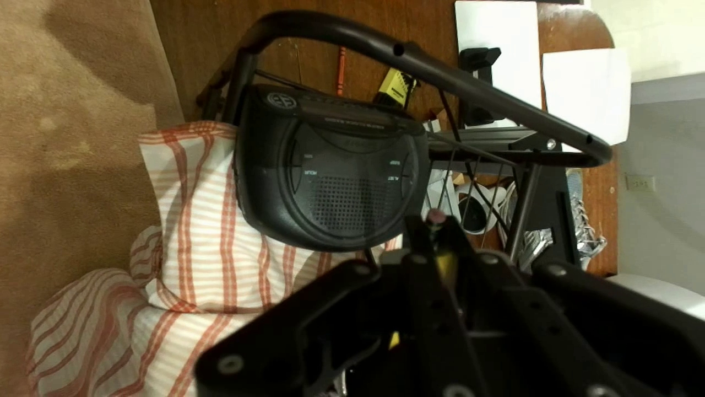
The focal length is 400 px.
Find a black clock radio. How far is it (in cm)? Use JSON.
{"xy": [331, 152], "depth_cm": 25.3}
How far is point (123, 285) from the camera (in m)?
0.341
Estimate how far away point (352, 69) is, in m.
0.655
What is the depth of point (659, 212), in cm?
205.4
